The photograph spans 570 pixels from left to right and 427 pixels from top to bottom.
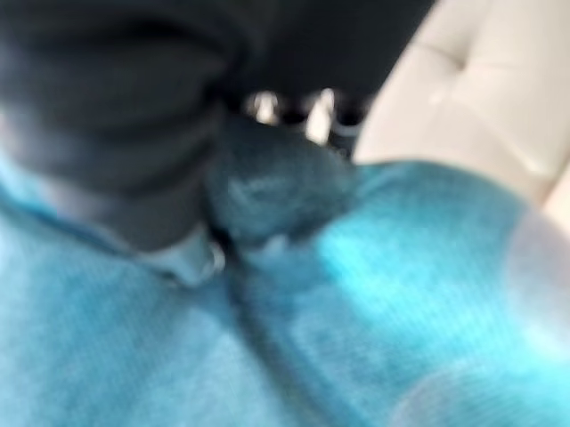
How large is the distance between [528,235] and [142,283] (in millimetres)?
121

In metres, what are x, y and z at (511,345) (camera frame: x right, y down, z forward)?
(0.068, 0.033, 0.079)

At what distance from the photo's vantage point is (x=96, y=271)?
0.286 ft

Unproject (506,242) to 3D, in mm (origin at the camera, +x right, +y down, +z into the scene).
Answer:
(72, 5, 87)

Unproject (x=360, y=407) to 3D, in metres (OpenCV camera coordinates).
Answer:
(0.025, 0.052, 0.081)

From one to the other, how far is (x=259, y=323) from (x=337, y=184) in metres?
0.049

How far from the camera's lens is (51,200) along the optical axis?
0.205 ft

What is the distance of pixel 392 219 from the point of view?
90mm

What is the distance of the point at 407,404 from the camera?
0.266 feet

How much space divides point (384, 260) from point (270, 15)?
2.72 inches

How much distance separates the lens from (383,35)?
0.065 meters

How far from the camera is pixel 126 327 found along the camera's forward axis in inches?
3.33

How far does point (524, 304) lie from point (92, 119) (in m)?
0.116

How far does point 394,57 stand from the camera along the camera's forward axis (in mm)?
72

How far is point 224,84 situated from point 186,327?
0.070m

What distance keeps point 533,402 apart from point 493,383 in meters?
0.010

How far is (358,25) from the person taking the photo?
0.060 metres

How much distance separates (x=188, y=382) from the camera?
0.269 ft
